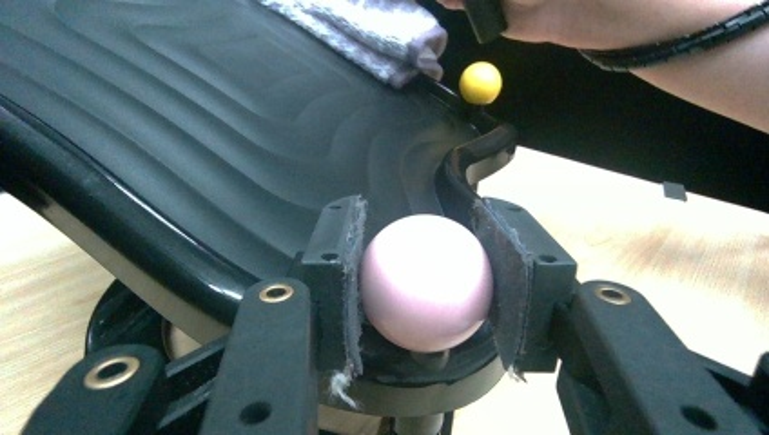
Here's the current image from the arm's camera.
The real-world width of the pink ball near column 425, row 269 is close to 0.031 metres.
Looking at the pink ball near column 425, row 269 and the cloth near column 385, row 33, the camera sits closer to the pink ball.
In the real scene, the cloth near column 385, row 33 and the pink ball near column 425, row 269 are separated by 0.244 metres, point to point.
